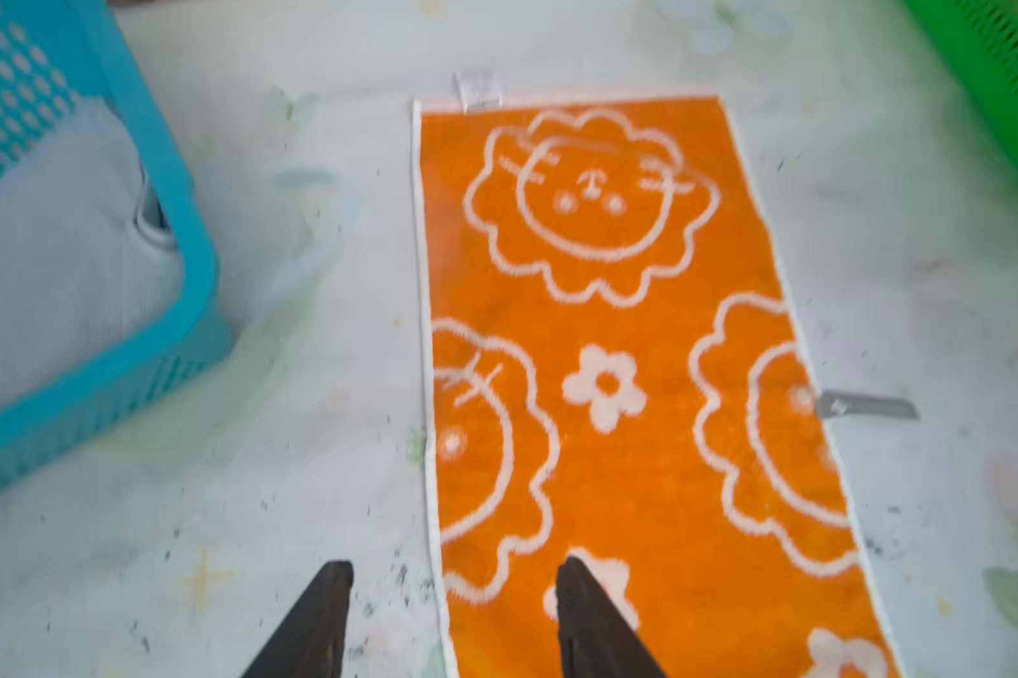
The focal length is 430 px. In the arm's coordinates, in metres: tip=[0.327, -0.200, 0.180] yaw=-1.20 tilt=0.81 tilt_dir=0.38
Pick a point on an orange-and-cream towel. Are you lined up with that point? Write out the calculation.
Orange-and-cream towel: at (626, 439)
Going straight down, the gripper lands at: (451, 539)
Gap right in the image ≈ 0.106 m
Gap up in the image ≈ 0.052 m
Image right, in the arm's axes = (cos(yaw), sin(yaw)) = (cos(-1.20), sin(-1.20)) = (0.362, -0.932)
Image up, in the arm's axes = (-sin(yaw), cos(yaw)) = (0.932, 0.362)
Move = gap right × image right + gap up × image up = 0.106 × (0.362, -0.932) + 0.052 × (0.932, 0.362) = (0.087, -0.080) m
Target = tip + move = (0.327, -0.200) + (0.087, -0.080) = (0.414, -0.280) m
Distance to move = √(0.087² + (-0.080)²) = 0.118 m
Lined up (within 0.02 m)? 0.118 ≥ 0.02, so no
